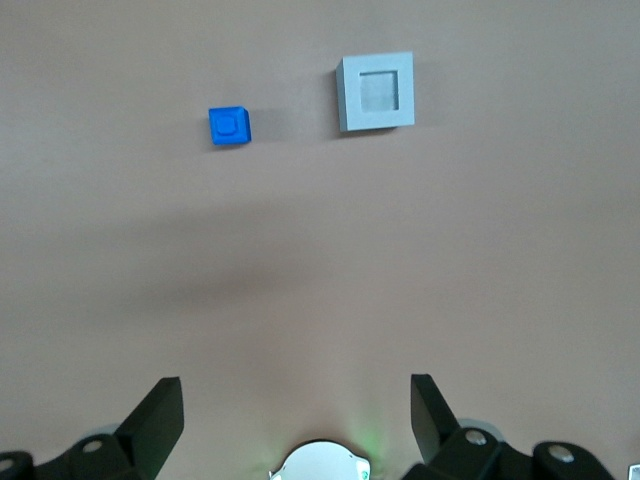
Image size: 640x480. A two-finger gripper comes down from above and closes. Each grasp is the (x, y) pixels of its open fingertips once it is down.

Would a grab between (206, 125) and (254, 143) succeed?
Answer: Yes

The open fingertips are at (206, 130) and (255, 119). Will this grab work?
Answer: Yes

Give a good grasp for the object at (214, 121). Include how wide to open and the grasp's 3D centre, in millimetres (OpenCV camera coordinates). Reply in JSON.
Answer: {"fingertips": [[206, 128], [255, 124]], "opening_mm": 68, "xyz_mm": [-128, -156, 527]}

